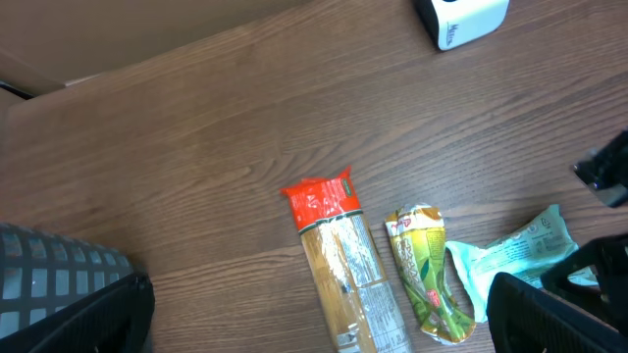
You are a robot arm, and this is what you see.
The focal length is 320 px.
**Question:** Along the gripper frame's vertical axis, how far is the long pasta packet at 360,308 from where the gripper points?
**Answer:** Shift 20.0 centimeters down.

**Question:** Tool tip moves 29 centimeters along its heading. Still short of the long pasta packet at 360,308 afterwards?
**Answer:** no

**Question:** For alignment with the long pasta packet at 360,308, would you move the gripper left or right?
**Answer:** Right, that's it.

